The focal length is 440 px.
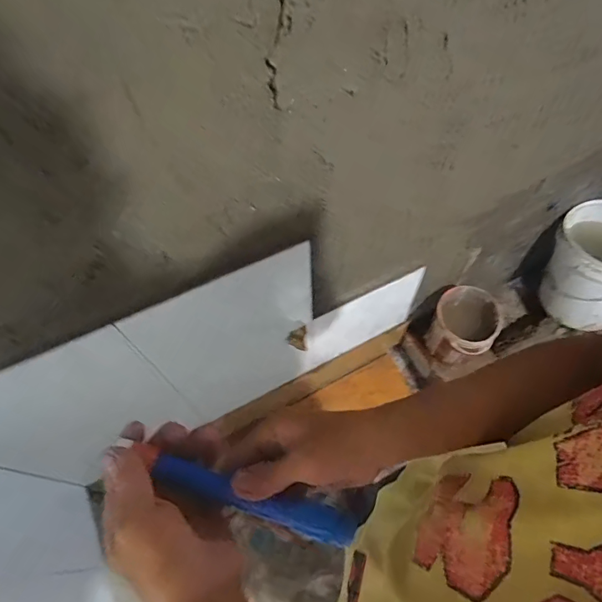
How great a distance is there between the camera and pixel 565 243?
113.7 centimetres

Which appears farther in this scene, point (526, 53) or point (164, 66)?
point (526, 53)

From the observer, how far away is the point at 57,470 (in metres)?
0.826

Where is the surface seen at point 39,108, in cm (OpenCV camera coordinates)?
(-21.7, -16.2, 38.2)

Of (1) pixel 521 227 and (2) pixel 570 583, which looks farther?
(1) pixel 521 227

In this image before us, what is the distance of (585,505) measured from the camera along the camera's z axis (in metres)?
0.228

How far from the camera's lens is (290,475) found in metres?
0.347

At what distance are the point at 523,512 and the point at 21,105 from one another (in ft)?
1.580

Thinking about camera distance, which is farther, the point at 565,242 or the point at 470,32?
the point at 565,242

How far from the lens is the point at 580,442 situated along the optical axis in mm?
248

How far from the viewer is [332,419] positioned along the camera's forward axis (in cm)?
37.0

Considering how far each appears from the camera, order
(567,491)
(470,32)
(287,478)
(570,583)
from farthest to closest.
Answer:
(470,32) → (287,478) → (567,491) → (570,583)

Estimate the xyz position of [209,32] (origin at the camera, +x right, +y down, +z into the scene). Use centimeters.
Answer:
(-7.8, -23.6, 38.1)

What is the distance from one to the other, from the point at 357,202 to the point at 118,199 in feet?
1.236

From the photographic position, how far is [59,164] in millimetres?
434

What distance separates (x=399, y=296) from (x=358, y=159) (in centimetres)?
60.6

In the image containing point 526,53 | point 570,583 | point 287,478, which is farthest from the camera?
point 526,53

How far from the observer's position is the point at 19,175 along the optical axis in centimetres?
42.8

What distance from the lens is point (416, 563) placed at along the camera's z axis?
35.9cm

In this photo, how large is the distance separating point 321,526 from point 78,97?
1.342 ft

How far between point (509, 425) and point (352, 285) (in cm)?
53.5

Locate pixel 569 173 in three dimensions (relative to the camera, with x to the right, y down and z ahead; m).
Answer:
(0.699, -0.332, 1.062)

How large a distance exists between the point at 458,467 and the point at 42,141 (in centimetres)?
47.7
